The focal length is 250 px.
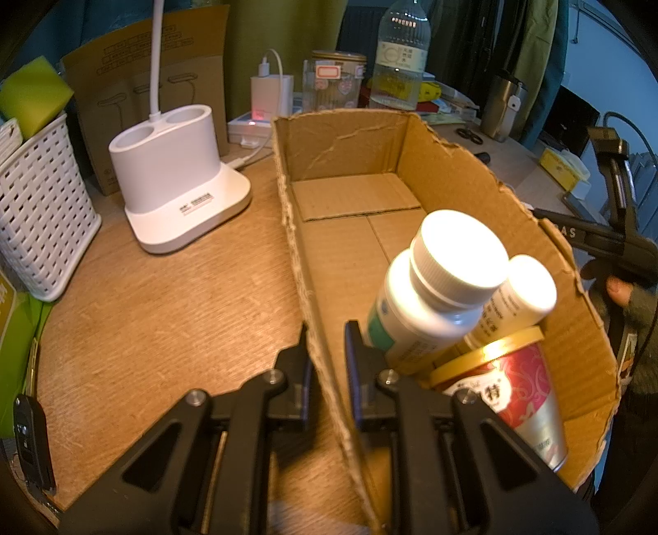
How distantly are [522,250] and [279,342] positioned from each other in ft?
0.48

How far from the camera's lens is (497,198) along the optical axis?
125mm

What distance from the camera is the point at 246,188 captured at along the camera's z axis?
188 millimetres

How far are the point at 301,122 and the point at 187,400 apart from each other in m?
0.19

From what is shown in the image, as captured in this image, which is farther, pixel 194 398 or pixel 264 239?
pixel 264 239

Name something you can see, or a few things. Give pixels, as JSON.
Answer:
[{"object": "dim blue-grey wall", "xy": [596, 54]}]

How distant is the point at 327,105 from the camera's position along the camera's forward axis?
0.23m

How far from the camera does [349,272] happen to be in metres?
0.16

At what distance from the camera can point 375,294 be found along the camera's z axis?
0.491 ft

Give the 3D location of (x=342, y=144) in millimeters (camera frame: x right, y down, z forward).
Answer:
(14, -105, 200)

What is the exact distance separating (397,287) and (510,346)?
0.05 metres

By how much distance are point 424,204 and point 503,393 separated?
0.17 meters

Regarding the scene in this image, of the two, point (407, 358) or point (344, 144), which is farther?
point (344, 144)

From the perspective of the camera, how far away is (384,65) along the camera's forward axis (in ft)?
0.73

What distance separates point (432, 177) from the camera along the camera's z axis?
181 mm

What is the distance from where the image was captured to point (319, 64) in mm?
191

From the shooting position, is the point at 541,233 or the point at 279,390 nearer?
the point at 279,390

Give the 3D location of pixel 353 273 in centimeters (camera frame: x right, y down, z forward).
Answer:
(1.7, 0.5, 15.8)
